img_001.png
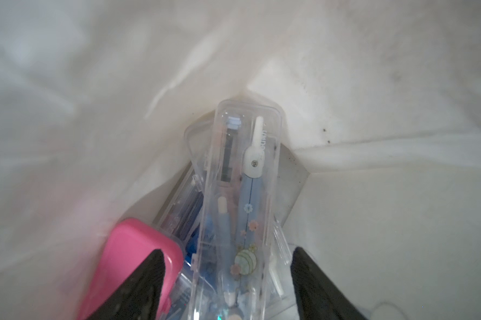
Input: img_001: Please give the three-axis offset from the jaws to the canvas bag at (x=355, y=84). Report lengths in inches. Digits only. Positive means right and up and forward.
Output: 1.9, 3.2, 0.3
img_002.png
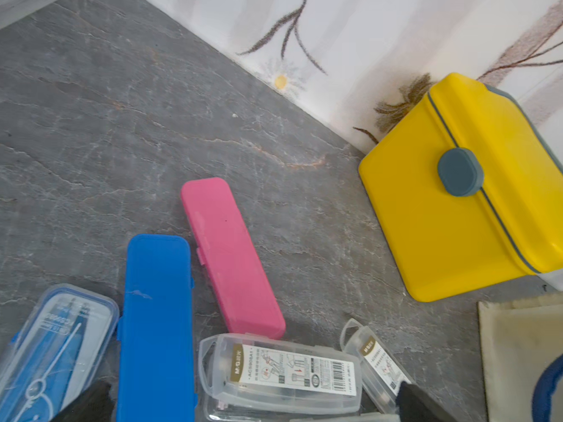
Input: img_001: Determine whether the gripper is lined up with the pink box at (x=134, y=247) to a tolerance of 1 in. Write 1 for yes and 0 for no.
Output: 0
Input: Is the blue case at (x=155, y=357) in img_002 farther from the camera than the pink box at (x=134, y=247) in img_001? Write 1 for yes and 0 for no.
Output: 1
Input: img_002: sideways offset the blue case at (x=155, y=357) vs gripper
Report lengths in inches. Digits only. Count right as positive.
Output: -2.7
